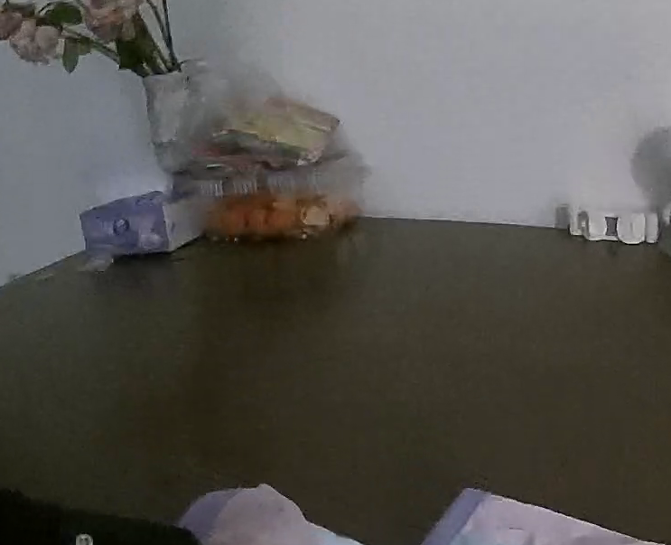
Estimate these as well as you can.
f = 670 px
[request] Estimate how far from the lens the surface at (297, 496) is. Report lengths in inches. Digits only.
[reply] 12.9
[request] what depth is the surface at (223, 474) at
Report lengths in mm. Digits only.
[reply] 358
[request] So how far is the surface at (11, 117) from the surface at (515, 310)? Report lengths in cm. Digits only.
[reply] 133.1
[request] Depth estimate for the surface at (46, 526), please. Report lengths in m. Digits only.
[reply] 0.149
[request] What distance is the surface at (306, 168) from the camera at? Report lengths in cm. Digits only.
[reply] 83.0
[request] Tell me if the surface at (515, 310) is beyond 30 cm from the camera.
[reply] yes
